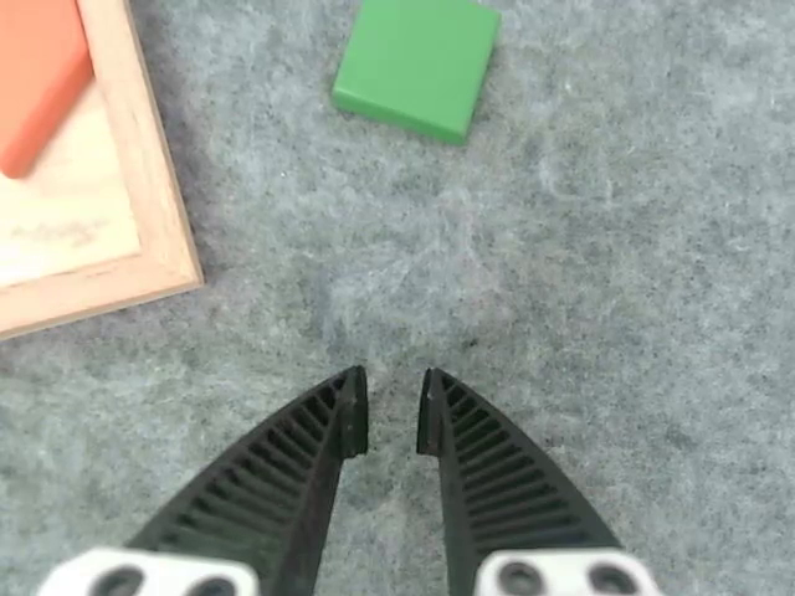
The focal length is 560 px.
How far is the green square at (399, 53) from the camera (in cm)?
14.1
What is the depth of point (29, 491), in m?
0.129
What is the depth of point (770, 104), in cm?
17.1
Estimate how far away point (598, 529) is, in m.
0.085
